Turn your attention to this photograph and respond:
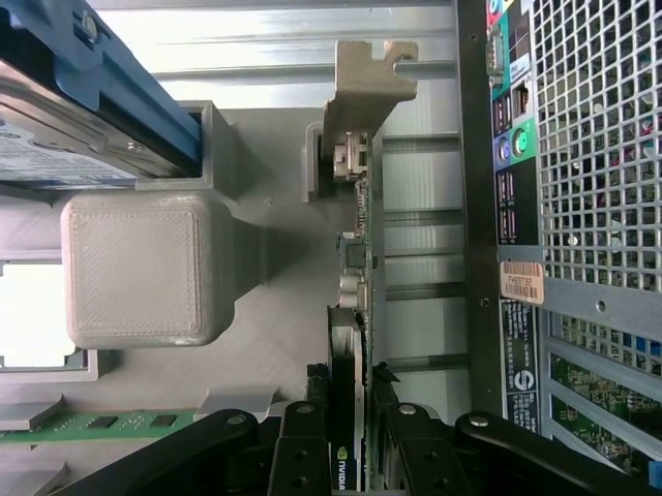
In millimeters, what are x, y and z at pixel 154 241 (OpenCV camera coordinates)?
(-31, -2, 72)

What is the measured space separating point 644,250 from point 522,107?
86 millimetres

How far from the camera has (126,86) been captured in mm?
107

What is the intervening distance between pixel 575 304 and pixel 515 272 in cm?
4.3

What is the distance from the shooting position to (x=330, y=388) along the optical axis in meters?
0.13

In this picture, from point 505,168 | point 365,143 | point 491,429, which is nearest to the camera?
point 491,429

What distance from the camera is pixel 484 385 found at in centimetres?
20.7

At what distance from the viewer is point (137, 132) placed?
4.66 inches

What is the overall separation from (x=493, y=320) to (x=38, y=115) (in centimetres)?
19.9

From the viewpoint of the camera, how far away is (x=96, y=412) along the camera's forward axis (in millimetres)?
207

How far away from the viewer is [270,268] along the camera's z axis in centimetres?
21.1

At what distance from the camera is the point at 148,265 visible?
2.81 inches

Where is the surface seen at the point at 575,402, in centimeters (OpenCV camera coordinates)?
(10.6, 6.5, 17.4)

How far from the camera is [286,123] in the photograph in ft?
0.70

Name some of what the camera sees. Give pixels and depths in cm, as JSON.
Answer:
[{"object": "gpu", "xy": [357, 280], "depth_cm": 14.6}]

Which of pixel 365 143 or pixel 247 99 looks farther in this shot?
pixel 247 99

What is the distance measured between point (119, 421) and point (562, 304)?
20.7 cm

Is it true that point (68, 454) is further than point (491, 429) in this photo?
Yes
